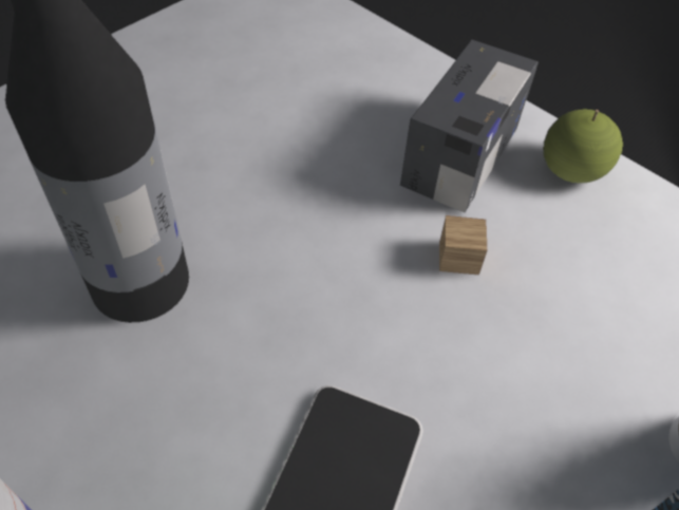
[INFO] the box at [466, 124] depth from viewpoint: 53.3cm
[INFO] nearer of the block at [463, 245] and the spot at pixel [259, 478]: The spot at pixel [259, 478]
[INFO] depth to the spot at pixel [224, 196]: 58.0cm
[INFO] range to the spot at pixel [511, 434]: 45.8cm
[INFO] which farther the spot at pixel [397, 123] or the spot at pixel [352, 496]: The spot at pixel [397, 123]
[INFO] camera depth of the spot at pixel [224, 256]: 54.1cm
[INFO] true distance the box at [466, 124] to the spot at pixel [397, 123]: 12.3cm
